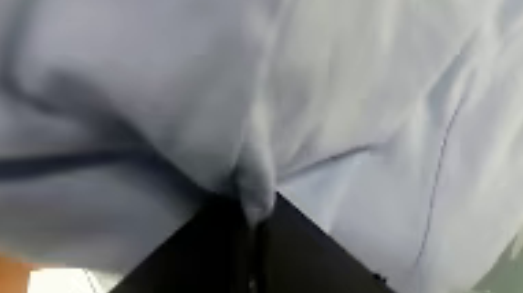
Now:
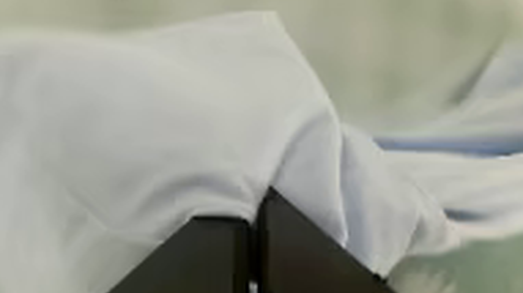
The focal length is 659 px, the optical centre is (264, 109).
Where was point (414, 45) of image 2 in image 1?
out of view
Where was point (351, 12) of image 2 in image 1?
out of view
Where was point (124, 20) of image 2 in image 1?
out of view
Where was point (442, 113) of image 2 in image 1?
out of view
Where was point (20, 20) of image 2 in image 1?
out of view
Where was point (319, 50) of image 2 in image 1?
out of view
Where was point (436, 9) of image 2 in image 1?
out of view
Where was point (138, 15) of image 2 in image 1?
out of view
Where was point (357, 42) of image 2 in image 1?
out of view
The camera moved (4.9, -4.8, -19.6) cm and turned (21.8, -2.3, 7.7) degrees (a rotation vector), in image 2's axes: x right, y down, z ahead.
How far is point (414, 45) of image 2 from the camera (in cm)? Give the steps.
In image 1: out of view, so can't triangulate
Estimated depth ≈ 53.5 cm
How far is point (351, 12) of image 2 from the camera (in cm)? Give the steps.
In image 1: out of view, so can't triangulate
Estimated depth ≈ 48.8 cm
